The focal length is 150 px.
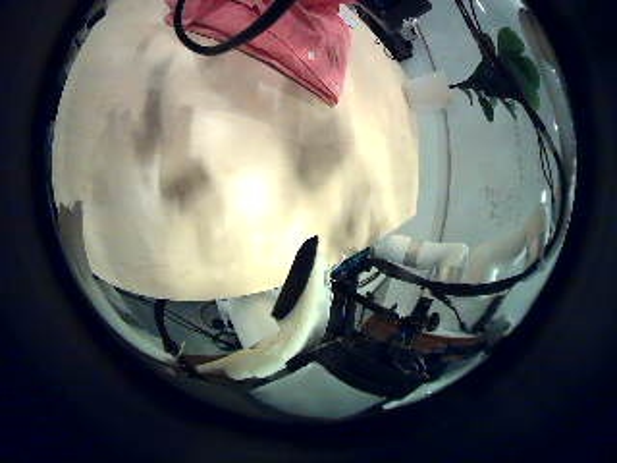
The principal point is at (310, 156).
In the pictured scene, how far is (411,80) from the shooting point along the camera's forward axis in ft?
1.867

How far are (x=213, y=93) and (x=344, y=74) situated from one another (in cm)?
22.3

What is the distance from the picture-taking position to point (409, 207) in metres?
0.568

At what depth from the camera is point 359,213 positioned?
0.318 meters

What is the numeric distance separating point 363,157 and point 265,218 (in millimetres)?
251

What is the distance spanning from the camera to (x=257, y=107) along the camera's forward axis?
0.606ft

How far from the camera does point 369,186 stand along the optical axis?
34.3cm

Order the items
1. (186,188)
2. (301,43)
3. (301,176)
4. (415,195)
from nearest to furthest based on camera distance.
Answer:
(186,188) < (301,43) < (301,176) < (415,195)

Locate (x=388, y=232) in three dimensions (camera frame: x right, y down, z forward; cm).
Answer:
(26.5, 26.0, 42.5)

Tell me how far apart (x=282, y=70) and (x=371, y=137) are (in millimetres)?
267

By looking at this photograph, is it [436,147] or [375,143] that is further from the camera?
[436,147]

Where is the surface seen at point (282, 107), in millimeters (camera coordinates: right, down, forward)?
(-42, -73, 208)

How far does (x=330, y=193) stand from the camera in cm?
26.2

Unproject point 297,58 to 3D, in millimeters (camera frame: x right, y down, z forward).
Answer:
(-19, -140, 185)

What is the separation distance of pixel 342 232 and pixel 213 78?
34.4 centimetres

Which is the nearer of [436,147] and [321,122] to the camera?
[321,122]

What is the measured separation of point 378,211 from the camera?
14.80 inches

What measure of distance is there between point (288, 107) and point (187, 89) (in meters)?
0.140

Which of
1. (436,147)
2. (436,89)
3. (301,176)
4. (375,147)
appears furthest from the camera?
(436,147)

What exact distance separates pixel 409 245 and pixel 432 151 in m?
0.941

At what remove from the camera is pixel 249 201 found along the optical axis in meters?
0.174

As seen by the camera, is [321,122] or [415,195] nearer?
[321,122]

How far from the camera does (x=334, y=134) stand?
27.4cm
